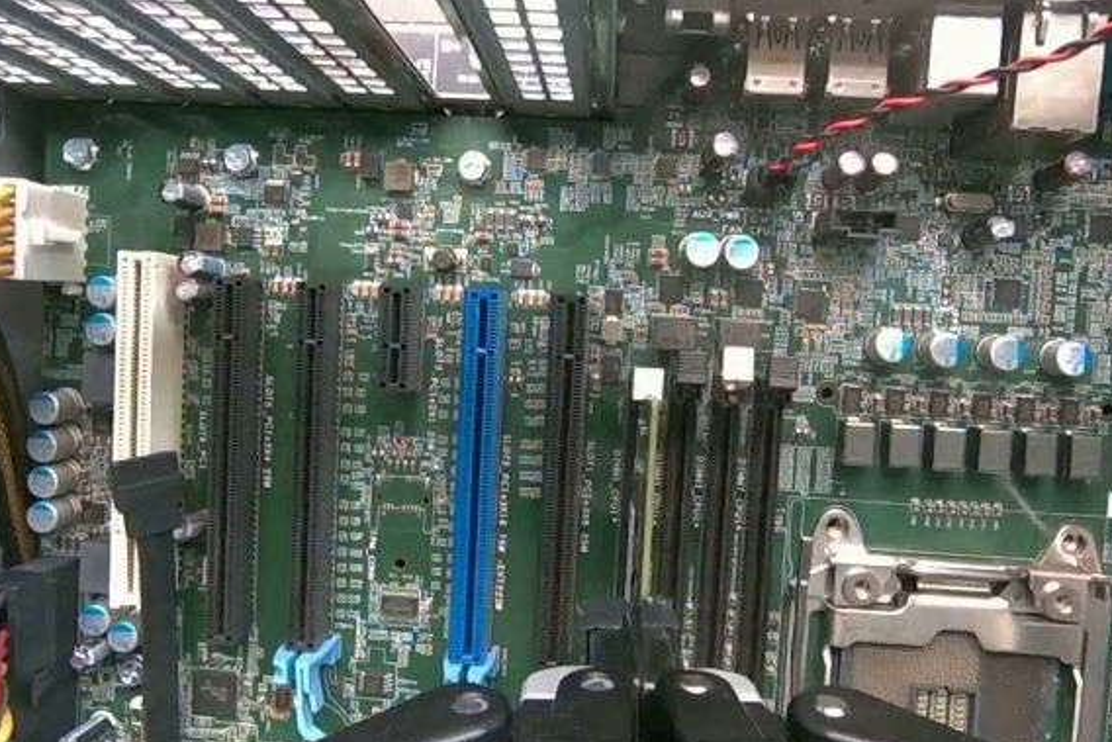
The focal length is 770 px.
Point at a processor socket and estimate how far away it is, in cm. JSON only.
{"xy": [993, 647], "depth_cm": 18.0}
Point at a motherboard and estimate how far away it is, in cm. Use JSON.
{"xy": [488, 376], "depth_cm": 18.1}
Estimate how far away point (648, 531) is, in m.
0.183
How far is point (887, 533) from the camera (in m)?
0.187
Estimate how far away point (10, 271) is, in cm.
17.0
